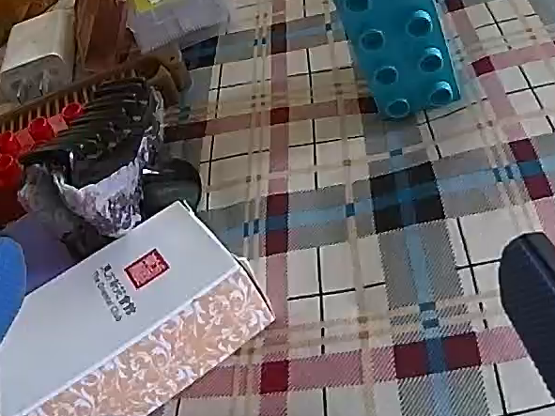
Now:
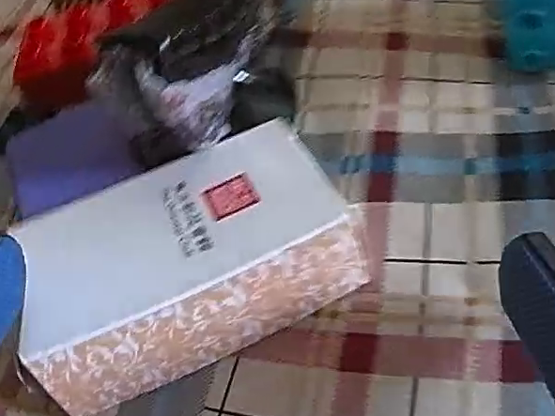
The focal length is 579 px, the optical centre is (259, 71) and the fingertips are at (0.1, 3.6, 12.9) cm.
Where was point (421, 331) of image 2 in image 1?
[323, 350]
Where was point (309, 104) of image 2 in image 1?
[212, 184]
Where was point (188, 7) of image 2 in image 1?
[97, 118]
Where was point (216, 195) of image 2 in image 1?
[135, 270]
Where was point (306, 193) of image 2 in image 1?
[205, 255]
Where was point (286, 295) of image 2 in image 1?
[205, 340]
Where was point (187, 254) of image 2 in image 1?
[118, 319]
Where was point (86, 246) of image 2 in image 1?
[39, 328]
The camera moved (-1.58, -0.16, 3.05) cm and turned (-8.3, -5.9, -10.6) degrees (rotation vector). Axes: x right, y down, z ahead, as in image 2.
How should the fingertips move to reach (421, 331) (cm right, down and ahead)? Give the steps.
Same point in image 1: (323, 350)
Lens distortion: too large to triangulate
Estimated depth ≈ 11.3 cm
Right of the camera ≈ 3.5 cm
Down from the camera ≈ 5.6 cm
Offset = (right, down, depth) - fingertips = (3.5, 5.6, 11.3) - (0.1, 3.6, 12.9) = (3.4, 2.0, -1.6) cm
Between the fingers? maybe
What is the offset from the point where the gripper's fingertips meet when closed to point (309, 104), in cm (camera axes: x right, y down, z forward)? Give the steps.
Same point in image 1: (212, 184)
Lens distortion: small
Corrected for the turn = (212, 184) rotated by (8.3, 5.9, 10.6) degrees = (260, 94)
Shift in x = 260 - 309 = -49 px
Pixels from centre = 260 - 259 = 1 px
Depth = (focal length * move right - pixels from centre * move ahead) / shift = (579 * (-1.58) - 1 * 3.05) / (-49) = (-914.82 - 3.05) / (-49) = -917.87 / (-49) = 18.7 cm
Right of the camera = (x - centre x) * depth / focal length = (309 - 259) * 18.7 / 579 = 1.6 cm
Down from the camera = (y - centre y) * depth / focal length = (104 - 71) * 18.7 / 579 = 1.1 cm
Offset = (right, down, depth) - fingertips = (1.6, 1.1, 18.7) - (0.1, 3.6, 12.9) = (1.5, -2.5, 5.8) cm
Between the fingers? no
